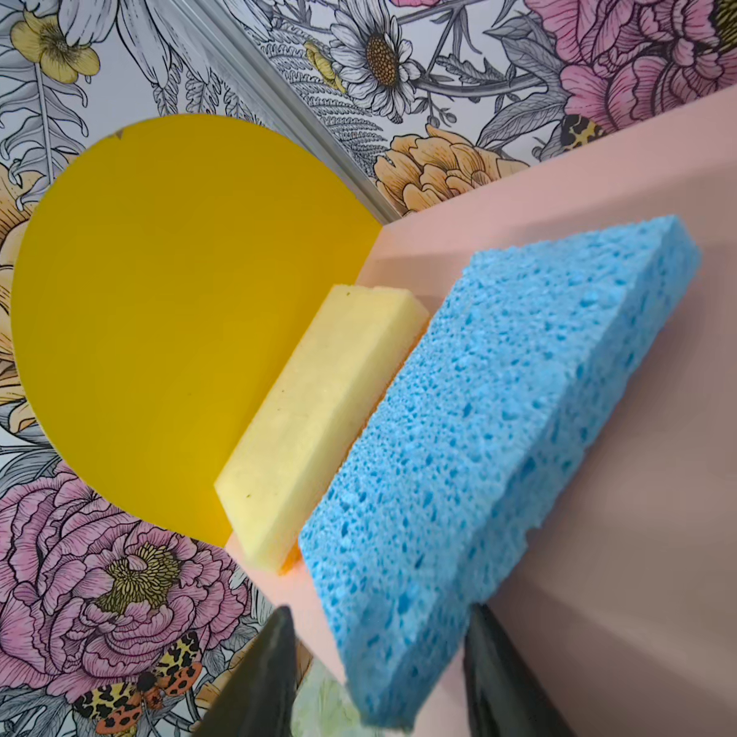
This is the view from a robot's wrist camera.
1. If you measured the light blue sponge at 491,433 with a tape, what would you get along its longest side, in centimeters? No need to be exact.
12 cm
